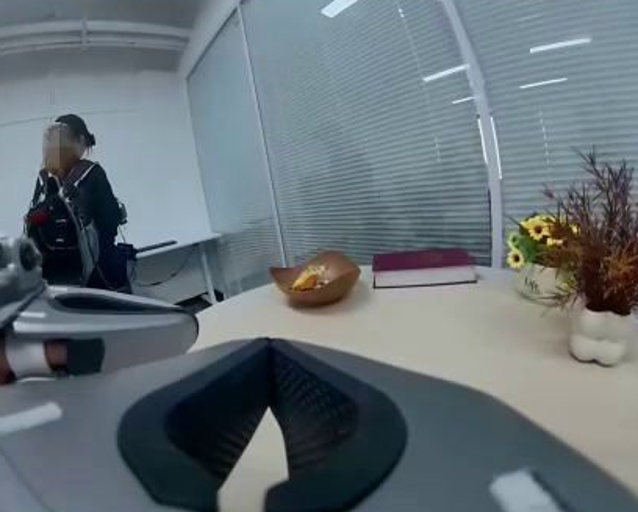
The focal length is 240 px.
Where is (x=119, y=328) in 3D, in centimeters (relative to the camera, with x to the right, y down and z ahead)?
(-9.7, 4.0, 9.2)

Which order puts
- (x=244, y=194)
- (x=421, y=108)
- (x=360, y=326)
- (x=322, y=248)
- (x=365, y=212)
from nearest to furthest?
(x=360, y=326) → (x=421, y=108) → (x=365, y=212) → (x=322, y=248) → (x=244, y=194)

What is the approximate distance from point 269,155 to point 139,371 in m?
1.410

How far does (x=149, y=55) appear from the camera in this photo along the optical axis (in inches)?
60.92

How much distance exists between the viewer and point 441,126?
0.708 m

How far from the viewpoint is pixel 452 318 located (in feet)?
1.518

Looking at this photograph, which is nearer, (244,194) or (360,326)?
(360,326)

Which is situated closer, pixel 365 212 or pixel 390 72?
pixel 390 72

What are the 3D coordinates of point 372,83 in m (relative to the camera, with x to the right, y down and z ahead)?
(0.238, -0.661, 0.794)

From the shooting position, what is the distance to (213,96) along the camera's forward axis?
4.930 ft

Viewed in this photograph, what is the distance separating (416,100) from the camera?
72.5cm

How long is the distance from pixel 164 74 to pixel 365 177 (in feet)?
8.098

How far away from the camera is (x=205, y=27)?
128.9 centimetres

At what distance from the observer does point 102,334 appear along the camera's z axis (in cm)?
8.4

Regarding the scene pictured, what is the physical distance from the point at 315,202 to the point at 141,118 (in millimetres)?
2006

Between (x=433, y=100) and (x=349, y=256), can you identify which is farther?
(x=349, y=256)

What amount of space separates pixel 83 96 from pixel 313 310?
8.985ft

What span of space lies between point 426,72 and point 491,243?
0.607m

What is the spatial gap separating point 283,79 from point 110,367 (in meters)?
1.386

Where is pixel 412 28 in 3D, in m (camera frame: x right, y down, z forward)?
(0.376, -0.778, 0.613)

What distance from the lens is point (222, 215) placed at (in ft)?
6.157

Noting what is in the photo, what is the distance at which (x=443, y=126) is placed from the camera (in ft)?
2.308

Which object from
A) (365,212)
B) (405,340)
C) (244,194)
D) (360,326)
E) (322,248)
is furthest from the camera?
(244,194)
